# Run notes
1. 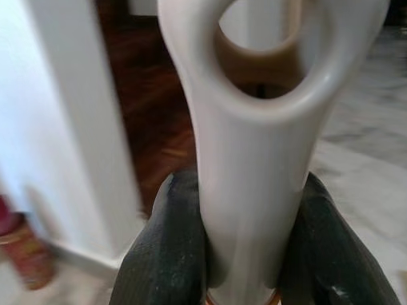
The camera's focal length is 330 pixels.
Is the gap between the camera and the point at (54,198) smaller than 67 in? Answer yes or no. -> yes
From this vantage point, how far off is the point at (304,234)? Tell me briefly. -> Around 2.6 in.
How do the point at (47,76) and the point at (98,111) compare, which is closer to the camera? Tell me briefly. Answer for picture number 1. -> Should be the point at (47,76).
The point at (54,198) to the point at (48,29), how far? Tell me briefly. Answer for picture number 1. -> Roughly 18.0 in in a straight line.
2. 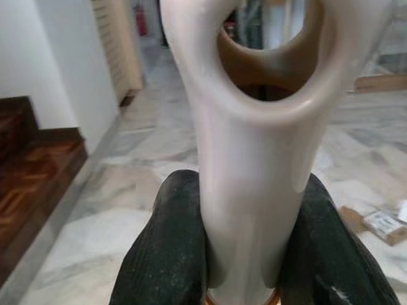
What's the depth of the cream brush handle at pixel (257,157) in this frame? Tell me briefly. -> About 2.2 in.
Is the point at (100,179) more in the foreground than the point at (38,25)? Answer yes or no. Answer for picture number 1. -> no
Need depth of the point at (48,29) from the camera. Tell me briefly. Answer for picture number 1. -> Around 24.4 in.
